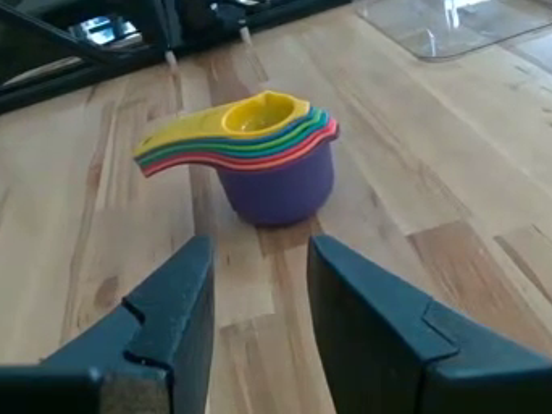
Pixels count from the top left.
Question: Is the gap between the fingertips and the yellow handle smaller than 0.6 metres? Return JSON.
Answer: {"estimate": true}

